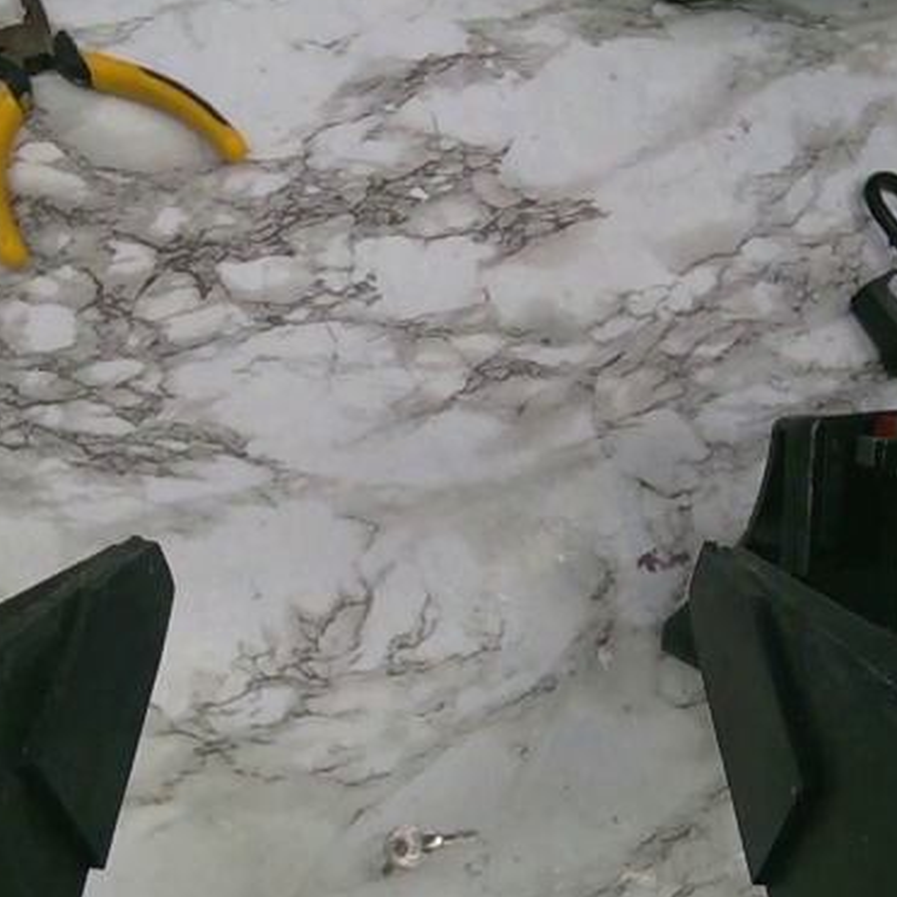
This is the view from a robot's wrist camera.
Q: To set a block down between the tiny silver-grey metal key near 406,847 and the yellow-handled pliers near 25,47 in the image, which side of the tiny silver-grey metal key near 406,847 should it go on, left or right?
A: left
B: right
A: A: left
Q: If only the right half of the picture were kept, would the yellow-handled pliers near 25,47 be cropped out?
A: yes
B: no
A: A: yes
